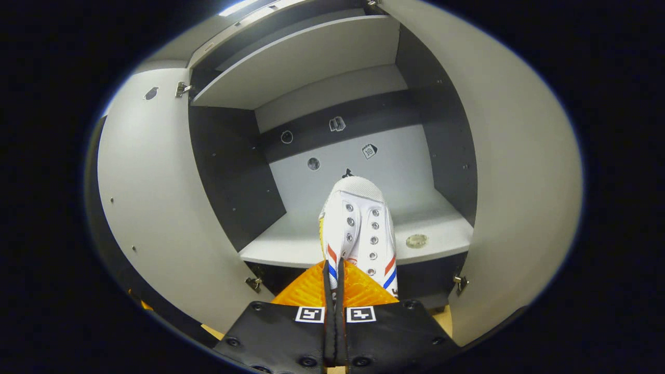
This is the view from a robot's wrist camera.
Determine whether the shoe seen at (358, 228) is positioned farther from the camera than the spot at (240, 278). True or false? false
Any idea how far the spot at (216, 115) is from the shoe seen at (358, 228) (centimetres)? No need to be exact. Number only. 46
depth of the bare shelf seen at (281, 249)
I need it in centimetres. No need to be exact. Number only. 32
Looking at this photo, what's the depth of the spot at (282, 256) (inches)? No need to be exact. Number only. 12
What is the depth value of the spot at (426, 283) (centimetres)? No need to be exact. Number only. 30
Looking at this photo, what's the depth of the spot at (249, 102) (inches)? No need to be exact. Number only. 15
